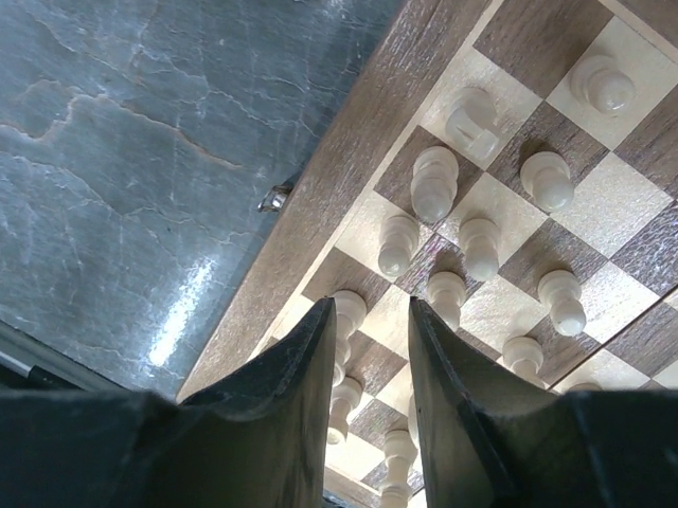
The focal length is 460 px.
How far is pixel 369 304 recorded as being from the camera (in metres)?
0.20

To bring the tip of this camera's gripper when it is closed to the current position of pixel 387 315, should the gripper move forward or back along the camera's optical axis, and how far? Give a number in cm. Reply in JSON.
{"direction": "forward", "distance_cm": 5.4}

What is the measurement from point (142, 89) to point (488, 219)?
0.16 meters

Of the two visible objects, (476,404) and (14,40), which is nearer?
(476,404)

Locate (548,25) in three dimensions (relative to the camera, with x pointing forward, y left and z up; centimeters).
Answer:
(13.7, -6.5, 7.2)

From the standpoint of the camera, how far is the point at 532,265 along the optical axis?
17.5cm

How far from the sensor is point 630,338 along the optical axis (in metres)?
0.18

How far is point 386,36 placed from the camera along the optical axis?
0.15 metres

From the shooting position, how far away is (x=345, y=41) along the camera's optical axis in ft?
0.58

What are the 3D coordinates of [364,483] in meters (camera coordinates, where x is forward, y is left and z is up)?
(0.262, -0.015, -0.132)

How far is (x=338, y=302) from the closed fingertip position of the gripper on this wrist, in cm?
4.8

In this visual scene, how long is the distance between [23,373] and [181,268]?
0.17m

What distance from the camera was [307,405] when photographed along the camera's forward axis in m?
0.09

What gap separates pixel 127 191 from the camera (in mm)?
234

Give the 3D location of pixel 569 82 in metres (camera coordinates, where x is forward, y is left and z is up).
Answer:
(0.143, -0.075, 0.056)

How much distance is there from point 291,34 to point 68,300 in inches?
8.10

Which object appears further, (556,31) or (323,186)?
(323,186)

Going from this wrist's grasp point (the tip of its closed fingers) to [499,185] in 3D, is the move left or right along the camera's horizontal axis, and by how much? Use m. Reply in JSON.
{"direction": "right", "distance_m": 0.049}

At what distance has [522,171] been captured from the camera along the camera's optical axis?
0.16 metres

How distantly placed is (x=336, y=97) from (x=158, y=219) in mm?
113

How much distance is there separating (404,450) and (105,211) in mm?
194

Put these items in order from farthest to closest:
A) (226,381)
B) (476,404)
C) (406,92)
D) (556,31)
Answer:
1. (406,92)
2. (556,31)
3. (226,381)
4. (476,404)

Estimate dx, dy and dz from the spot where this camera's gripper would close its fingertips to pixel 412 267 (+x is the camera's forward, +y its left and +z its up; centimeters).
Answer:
(4.0, -2.0, 1.2)

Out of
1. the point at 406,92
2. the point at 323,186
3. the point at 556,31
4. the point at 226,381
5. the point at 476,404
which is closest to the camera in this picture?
the point at 476,404

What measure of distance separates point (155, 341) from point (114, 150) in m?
0.12

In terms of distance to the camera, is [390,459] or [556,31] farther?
[390,459]

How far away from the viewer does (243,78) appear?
0.636 feet
